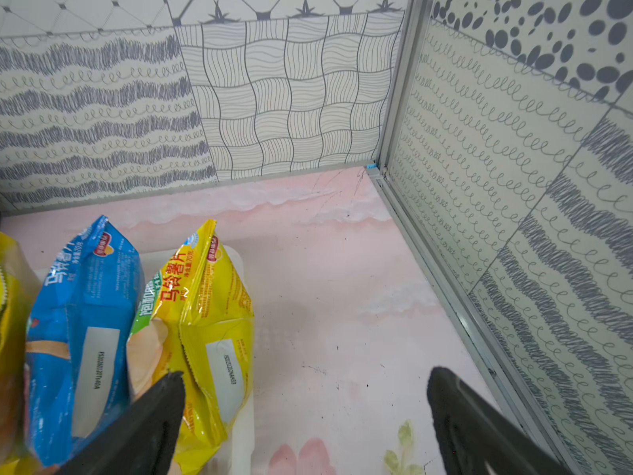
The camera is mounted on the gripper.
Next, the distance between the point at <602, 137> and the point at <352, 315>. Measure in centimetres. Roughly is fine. The distance is about 31 cm.
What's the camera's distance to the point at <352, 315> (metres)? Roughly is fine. About 0.39 m from the camera.
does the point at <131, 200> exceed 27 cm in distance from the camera yes
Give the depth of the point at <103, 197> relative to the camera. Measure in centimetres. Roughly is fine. The point at <103, 197> sits about 55 cm away.
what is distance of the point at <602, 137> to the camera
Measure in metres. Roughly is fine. The depth is 0.25 m.
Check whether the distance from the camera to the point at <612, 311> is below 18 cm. no
